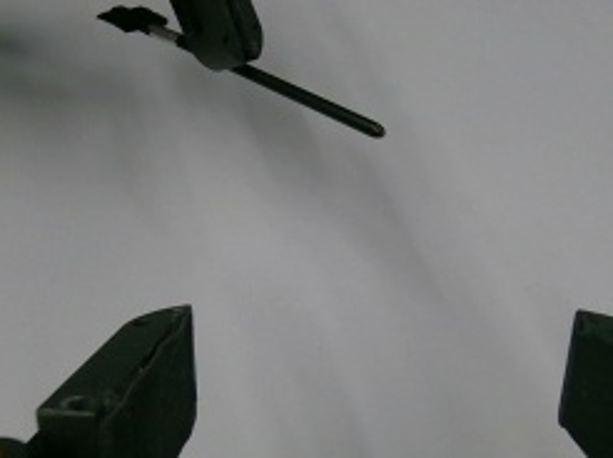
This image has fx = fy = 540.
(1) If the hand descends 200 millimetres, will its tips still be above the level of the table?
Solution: No.
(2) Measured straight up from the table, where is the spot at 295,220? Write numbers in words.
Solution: Zero millimetres.
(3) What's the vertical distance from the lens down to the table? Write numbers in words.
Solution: Two hundred twenty-five millimetres.
